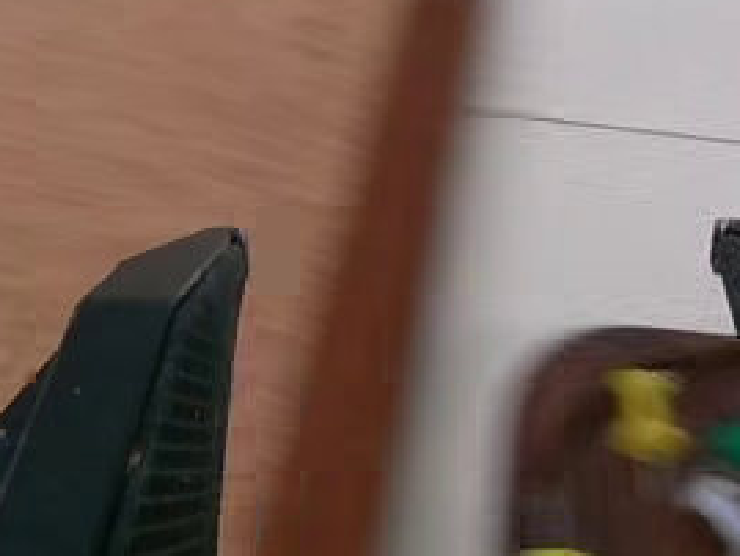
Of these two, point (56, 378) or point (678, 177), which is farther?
point (678, 177)

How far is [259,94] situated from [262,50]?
15 mm

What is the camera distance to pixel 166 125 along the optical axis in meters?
0.219

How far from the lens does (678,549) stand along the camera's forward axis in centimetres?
16.2

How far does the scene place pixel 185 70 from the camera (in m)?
0.231

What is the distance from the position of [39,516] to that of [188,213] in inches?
5.58

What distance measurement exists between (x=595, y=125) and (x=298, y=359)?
0.333ft

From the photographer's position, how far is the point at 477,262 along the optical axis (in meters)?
0.215

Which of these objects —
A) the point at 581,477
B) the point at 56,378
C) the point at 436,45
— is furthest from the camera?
the point at 436,45

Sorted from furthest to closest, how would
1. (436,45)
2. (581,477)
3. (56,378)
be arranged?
(436,45) → (581,477) → (56,378)

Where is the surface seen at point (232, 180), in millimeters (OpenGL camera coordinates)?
(-26, 19, -208)

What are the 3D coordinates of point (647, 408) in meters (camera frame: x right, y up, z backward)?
(0.044, -0.021, -0.175)

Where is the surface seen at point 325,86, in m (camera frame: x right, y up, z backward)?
(-0.009, 0.041, -0.228)

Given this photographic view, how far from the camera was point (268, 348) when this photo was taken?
181 millimetres

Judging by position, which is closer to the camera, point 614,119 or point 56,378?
point 56,378

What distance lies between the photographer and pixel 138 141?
215 millimetres

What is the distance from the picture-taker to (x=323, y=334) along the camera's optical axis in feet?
0.598

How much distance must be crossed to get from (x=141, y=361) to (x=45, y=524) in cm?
1.3

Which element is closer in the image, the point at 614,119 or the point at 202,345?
the point at 202,345

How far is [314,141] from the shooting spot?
0.709ft

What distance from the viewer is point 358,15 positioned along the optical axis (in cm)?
24.6

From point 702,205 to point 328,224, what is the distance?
82 mm
